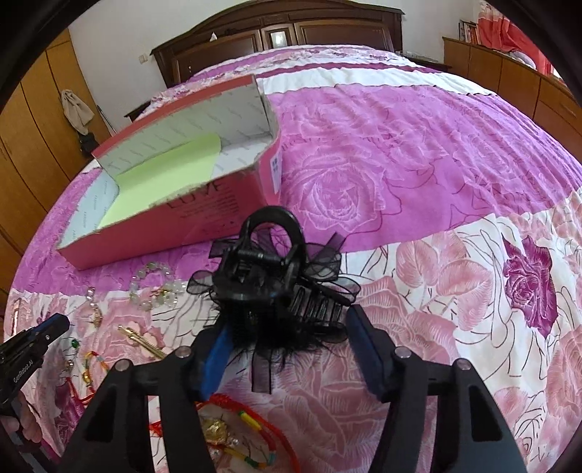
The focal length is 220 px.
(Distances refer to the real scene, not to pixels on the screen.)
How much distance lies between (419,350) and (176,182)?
28.0 cm

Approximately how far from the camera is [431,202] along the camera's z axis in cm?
14.4

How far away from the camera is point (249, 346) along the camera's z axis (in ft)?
0.365

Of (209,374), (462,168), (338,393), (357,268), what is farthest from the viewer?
(462,168)

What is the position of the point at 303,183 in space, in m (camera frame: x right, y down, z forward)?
(0.010, -0.056, 0.176)

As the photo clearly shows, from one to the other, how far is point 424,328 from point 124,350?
202 mm

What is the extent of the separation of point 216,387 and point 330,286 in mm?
76

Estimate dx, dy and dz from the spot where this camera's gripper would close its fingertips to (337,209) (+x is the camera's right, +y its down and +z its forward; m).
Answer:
(0.032, -0.068, 0.025)

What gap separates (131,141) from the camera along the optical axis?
8.63 inches

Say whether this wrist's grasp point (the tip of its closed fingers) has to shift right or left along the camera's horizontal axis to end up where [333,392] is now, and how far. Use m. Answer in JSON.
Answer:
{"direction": "right", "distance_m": 0.019}

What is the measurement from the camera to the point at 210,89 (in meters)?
0.186

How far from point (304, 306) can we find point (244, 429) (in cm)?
7.4

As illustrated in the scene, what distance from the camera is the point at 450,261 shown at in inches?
4.56

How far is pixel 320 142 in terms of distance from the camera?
21.0 centimetres

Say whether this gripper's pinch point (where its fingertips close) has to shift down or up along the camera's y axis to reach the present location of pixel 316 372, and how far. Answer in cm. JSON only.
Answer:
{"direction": "down", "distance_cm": 2.3}

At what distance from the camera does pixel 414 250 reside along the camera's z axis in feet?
0.413

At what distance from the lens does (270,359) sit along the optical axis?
10.6 cm

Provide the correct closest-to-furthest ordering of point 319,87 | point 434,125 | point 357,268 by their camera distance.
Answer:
1. point 357,268
2. point 434,125
3. point 319,87

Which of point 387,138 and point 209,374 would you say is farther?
point 387,138

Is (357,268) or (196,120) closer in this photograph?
(357,268)

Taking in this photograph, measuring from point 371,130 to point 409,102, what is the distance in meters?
0.169

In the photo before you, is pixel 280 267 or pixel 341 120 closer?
pixel 280 267

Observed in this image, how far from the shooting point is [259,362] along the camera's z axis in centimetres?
10.5

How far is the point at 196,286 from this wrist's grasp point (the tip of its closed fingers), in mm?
66

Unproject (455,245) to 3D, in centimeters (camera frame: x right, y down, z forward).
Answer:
(11.2, -0.5, 12.2)

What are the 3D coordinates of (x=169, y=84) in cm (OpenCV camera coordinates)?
(-103.8, -143.2, 127.8)
